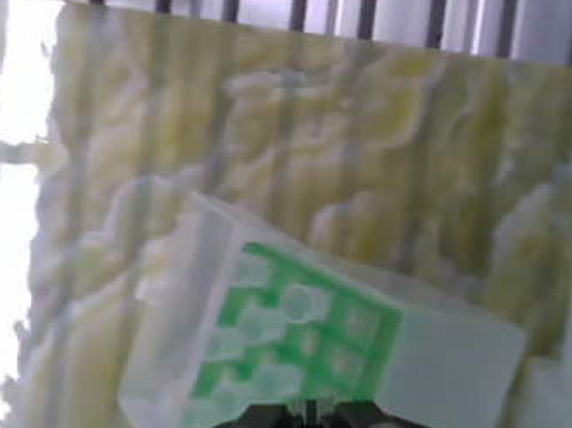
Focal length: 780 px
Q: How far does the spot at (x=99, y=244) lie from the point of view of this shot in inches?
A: About 18.6 inches.
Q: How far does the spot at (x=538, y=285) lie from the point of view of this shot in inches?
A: About 17.2 inches.
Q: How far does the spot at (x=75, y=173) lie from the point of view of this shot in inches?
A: About 18.5 inches.
